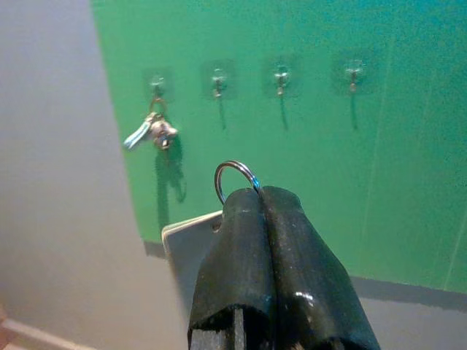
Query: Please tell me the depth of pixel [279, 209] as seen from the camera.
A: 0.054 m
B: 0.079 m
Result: B
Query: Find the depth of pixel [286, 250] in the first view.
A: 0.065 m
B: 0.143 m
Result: A
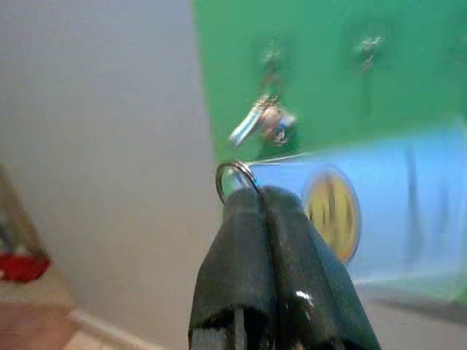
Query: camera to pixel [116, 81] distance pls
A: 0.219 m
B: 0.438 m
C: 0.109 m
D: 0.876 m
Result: B
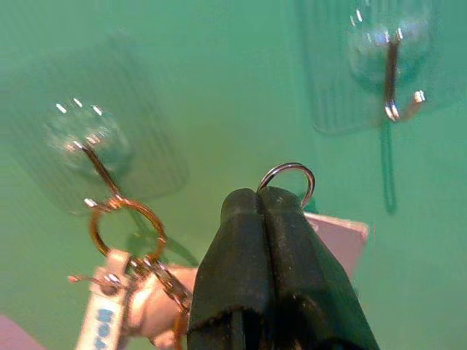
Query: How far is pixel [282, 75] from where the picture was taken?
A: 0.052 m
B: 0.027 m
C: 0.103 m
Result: C
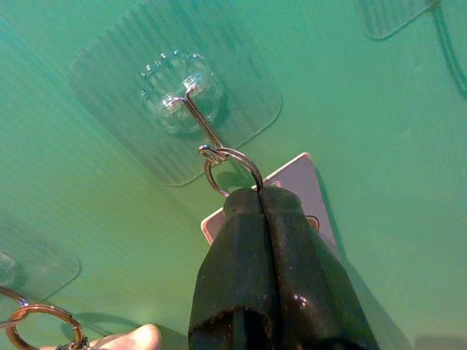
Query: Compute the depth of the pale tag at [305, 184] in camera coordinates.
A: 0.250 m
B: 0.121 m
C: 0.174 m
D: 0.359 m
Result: B
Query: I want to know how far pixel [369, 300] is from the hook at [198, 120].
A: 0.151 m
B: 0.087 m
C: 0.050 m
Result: A
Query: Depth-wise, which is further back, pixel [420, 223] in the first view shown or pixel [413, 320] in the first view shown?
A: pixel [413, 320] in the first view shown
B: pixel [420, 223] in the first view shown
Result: A
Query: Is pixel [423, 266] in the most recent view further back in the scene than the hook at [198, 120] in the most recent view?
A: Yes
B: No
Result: A
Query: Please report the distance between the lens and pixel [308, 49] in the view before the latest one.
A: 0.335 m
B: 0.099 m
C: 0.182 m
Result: B
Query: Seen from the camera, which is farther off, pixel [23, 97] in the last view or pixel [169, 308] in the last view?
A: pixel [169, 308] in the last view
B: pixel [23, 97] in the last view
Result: A
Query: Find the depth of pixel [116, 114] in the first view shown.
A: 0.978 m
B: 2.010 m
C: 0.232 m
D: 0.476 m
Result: D
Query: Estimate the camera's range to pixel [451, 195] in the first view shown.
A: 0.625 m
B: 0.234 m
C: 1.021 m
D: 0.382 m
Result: D
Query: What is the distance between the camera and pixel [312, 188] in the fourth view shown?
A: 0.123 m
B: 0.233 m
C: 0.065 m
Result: A
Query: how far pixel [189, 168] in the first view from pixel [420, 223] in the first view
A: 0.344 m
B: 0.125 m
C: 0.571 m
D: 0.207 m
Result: A
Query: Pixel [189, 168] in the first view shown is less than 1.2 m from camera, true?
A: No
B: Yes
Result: B
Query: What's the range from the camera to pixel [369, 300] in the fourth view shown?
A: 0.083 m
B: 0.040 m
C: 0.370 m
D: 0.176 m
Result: D
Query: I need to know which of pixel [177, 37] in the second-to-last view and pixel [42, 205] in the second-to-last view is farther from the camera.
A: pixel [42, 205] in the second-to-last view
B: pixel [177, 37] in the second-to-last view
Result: A
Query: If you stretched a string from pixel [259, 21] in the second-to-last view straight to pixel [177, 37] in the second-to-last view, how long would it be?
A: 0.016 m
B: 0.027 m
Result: B
